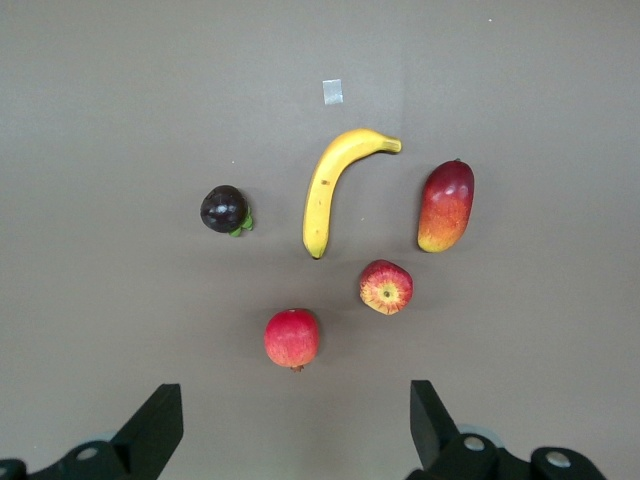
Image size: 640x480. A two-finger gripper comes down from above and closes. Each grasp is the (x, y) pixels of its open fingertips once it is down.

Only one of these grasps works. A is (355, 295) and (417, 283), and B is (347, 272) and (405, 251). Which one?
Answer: A

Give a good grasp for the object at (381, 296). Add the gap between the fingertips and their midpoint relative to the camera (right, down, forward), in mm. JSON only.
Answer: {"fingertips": [[353, 295], [416, 271]], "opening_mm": 90, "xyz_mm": [82, 53, 520]}

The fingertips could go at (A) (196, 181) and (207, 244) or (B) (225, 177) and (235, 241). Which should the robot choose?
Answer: B

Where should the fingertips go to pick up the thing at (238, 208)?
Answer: [[215, 179], [244, 238]]

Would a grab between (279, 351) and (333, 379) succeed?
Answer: No

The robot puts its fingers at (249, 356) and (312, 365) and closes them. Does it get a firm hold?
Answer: No

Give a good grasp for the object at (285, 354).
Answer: [[260, 328], [323, 344]]

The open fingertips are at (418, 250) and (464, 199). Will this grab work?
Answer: No

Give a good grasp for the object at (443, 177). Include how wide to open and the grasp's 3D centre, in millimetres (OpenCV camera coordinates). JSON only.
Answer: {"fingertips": [[413, 203], [474, 207]], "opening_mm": 80, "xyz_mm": [158, -50, 505]}

